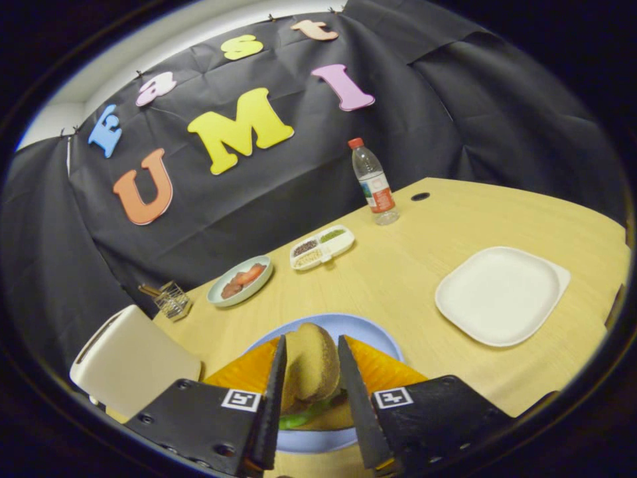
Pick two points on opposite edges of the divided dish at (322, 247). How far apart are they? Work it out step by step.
Real span ≈ 16.6 cm
Edge pixels: (289, 262), (352, 234)
Span in the image = √((352 - 289)² + (262 - 234)²) = 69 px
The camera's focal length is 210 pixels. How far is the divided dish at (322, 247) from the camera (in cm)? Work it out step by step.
Distance from the camera = focal length · real span / span in the image = 210 · 16.6 / 69 = 50.5 cm
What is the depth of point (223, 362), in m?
0.262
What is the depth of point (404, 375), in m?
0.078
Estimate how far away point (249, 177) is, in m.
0.716
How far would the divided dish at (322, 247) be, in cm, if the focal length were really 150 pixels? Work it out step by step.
Distance from the camera = focal length · real span / span in the image = 150 · 16.6 / 69 = 36.1 cm
